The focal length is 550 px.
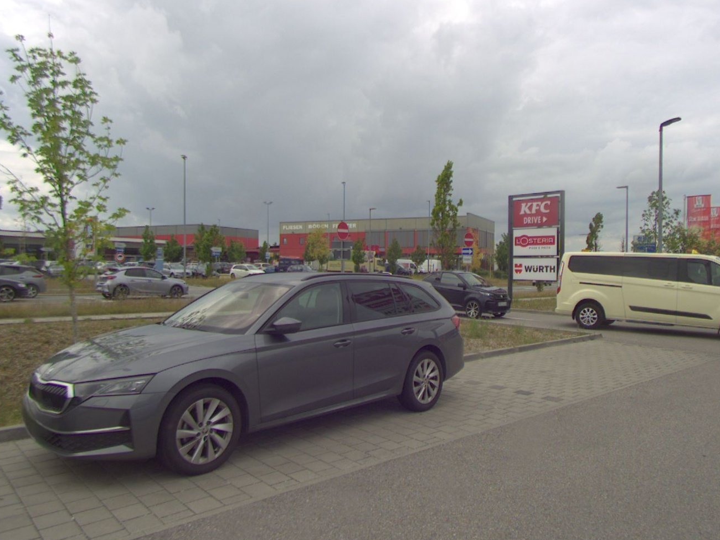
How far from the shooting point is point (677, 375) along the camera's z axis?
26.2 ft

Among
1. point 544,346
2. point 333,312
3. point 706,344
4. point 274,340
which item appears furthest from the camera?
point 706,344

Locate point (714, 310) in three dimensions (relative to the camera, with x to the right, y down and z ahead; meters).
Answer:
(8.21, 0.91, 12.72)

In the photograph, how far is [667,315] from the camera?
1330cm

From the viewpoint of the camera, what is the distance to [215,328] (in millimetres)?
4627

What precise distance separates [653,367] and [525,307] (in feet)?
36.5

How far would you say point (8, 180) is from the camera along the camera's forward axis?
9.67m

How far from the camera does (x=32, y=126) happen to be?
918cm

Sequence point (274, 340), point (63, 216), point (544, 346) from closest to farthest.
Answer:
point (274, 340), point (63, 216), point (544, 346)

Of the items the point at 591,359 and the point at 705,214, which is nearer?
the point at 591,359

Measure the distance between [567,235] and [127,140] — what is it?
16534 mm

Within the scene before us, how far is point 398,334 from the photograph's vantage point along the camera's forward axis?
557 cm

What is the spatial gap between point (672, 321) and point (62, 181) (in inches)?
525

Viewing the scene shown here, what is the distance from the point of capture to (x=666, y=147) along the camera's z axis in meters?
17.0

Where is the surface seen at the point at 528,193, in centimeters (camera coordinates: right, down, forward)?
(680, -296, 2223)

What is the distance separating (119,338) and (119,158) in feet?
19.9

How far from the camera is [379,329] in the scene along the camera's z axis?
5.39 metres

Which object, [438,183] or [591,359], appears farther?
[438,183]

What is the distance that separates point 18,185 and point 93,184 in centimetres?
147

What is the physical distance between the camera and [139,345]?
4064 mm

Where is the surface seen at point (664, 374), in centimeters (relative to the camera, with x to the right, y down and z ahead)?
(451, 149, 811)

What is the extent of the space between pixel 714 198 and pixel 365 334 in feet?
115
